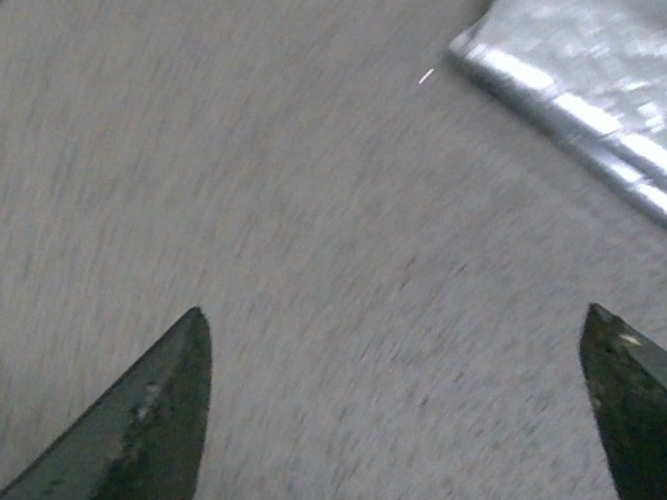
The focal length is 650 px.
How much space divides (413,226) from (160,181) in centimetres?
13.1

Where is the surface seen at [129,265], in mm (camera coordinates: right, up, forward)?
(-87, -6, 275)

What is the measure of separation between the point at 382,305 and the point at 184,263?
94 millimetres

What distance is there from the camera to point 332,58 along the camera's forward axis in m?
0.391

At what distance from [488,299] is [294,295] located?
0.104m

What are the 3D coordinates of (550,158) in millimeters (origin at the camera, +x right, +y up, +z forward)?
(138, 58, 408)

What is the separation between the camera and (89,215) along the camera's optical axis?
0.282m

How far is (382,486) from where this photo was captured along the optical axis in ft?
0.860

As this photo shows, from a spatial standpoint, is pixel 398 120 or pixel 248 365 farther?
pixel 398 120

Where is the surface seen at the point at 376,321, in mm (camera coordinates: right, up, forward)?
(20, -33, 300)

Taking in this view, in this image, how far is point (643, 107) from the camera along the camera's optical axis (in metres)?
0.408

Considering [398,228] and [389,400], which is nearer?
[389,400]

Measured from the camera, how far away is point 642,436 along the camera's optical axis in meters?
0.085

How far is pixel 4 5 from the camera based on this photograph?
1.094ft

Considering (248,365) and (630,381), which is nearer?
(630,381)

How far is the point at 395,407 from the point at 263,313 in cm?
7.0

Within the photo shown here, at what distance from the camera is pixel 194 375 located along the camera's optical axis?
0.089m

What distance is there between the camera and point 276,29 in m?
0.388

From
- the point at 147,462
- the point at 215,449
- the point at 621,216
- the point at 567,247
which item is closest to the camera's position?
the point at 147,462

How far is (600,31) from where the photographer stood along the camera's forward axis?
1.437ft

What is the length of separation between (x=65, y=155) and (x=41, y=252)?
5.3 centimetres

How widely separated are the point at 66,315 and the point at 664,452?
228 mm

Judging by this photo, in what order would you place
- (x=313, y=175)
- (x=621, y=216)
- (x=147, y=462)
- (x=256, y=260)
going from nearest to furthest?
(x=147, y=462) → (x=256, y=260) → (x=313, y=175) → (x=621, y=216)
